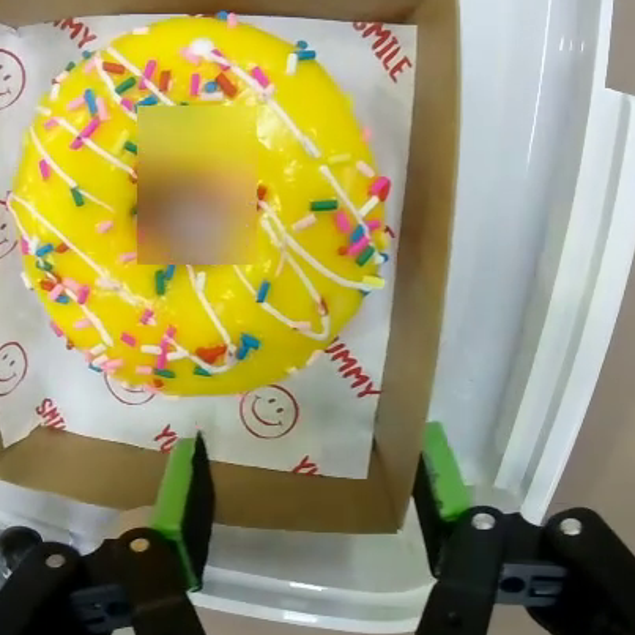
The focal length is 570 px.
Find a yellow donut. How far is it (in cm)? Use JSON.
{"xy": [199, 207], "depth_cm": 12.3}
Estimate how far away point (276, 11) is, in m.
0.131
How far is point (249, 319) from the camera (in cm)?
13.0
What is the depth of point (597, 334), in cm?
12.8
